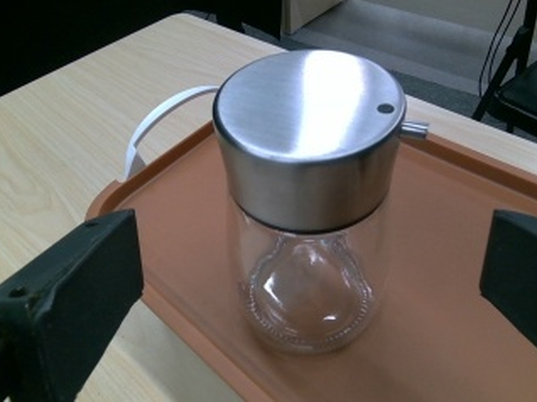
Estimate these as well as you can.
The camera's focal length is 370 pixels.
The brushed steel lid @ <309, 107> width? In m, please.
I'd put it at 0.043 metres.

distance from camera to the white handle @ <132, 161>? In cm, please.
It's about 21.4 centimetres away.

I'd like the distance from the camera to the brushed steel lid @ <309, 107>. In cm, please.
It's 9.5 centimetres away.

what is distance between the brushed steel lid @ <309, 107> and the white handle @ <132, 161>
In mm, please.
Close to 151 millimetres.

